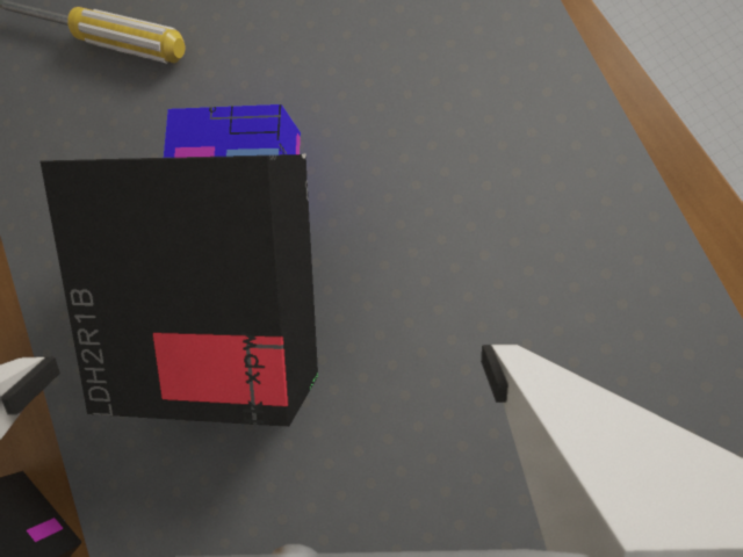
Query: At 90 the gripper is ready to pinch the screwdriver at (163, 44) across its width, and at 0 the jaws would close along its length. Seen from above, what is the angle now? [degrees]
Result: 20
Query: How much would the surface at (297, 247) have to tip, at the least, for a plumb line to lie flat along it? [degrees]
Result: 0
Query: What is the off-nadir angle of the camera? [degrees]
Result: 12
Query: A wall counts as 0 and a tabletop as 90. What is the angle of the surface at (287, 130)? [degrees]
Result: 0
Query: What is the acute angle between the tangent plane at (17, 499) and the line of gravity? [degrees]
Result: 0
